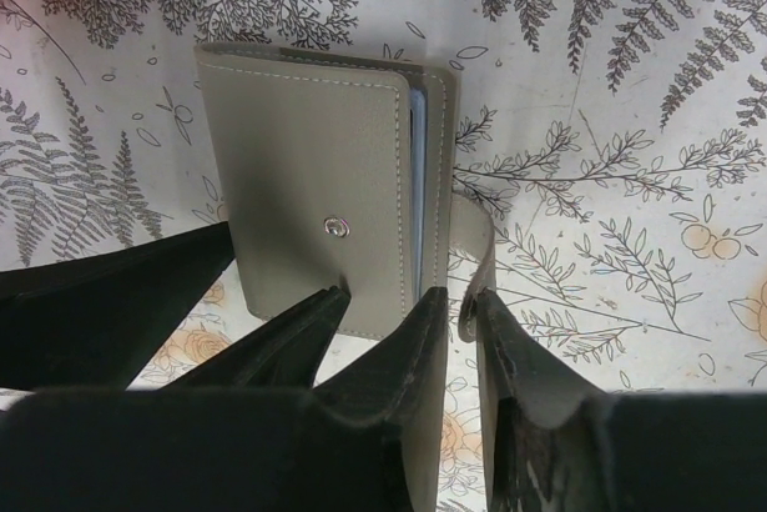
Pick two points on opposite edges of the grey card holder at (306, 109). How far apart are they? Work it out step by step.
Real size: about 7.8 cm
Opposite edges: (222, 187), (451, 196)
Size in pixels = sqrt((451 - 222)^2 + (196 - 187)^2) = 229 px
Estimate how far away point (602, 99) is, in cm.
15.8
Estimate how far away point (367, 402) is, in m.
0.073
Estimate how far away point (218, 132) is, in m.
0.171
